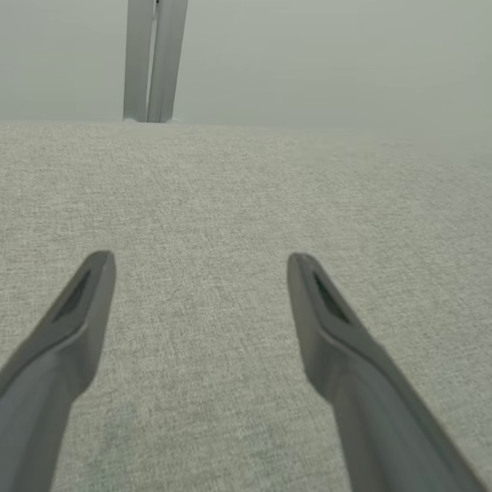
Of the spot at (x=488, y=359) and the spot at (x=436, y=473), the spot at (x=436, y=473) is higher.
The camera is 13 cm above the work surface.
